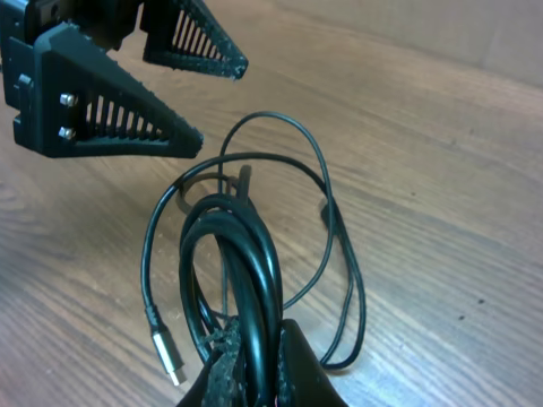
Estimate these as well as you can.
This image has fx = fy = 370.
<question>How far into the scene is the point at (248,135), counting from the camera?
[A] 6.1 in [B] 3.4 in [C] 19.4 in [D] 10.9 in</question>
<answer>C</answer>
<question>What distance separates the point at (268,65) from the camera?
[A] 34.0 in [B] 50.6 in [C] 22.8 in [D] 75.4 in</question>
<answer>C</answer>
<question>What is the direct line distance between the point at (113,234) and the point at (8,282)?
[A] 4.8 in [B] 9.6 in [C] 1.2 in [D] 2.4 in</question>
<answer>A</answer>
